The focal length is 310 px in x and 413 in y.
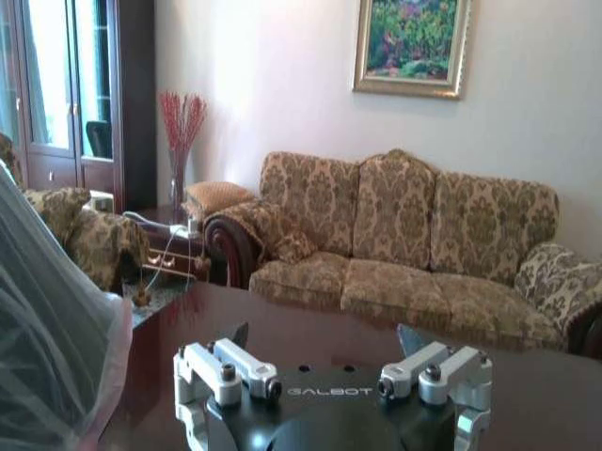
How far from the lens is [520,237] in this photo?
1.983m

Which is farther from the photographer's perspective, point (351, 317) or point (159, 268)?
point (159, 268)

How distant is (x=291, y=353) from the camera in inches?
39.30

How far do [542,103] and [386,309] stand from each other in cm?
171.8

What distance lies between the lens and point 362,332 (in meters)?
1.157

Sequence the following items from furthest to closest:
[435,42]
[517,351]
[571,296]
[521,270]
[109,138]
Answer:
1. [109,138]
2. [435,42]
3. [521,270]
4. [571,296]
5. [517,351]

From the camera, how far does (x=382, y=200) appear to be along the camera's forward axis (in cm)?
219.9

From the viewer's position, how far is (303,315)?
48.70 inches

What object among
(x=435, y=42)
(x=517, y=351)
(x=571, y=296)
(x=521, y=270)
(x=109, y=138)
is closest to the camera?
(x=517, y=351)

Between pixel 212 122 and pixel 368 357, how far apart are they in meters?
2.278

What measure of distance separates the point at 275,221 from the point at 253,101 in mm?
1054

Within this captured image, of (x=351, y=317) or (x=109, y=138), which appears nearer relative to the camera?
(x=351, y=317)

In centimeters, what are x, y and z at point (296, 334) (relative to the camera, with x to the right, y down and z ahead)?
(-2.6, 28.4, 110.5)

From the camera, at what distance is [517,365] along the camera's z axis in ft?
3.479

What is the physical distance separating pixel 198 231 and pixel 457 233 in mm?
1747

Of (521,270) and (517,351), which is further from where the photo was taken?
(521,270)

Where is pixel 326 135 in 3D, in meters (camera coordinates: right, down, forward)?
(0.190, -0.590, 2.534)

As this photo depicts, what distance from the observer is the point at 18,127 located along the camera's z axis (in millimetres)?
2768

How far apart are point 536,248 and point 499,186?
0.374 meters

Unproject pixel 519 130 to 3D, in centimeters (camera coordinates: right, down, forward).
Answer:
(157.9, -55.1, 221.8)

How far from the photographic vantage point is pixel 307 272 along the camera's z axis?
177.7cm

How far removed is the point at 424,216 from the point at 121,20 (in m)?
2.588

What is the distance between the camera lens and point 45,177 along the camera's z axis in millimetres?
2727
